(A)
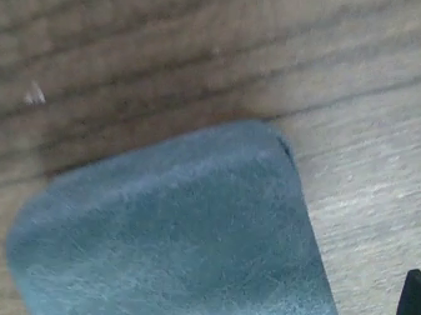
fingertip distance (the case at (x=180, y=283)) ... 6 mm
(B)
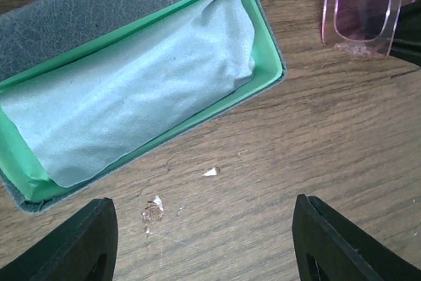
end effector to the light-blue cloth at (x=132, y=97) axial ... 96 mm
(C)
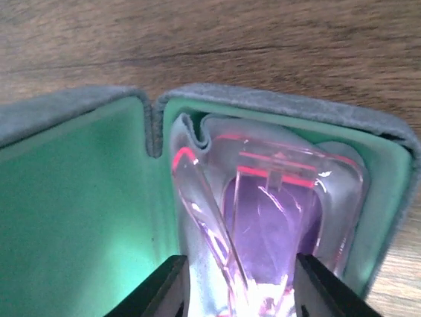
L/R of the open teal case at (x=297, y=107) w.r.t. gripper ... right
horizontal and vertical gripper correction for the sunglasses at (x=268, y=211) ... right: 8 mm, up: 21 mm
